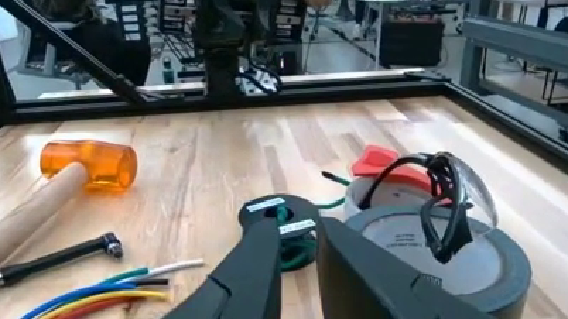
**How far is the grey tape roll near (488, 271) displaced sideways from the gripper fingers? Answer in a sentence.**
My estimate is 11.4 cm to the right.

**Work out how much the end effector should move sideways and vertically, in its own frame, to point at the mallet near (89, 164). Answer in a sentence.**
The alignment correction needed for the mallet near (89, 164) in the gripper frame is 18.3 cm to the left and 11.7 cm down.

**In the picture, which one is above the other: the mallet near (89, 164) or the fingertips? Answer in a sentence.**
In the picture, the mallet near (89, 164) is above the fingertips.

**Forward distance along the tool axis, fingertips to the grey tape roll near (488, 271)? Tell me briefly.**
Close to 10.8 cm.

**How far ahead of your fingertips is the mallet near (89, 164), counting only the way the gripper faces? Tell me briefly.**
Around 36.2 cm forward.

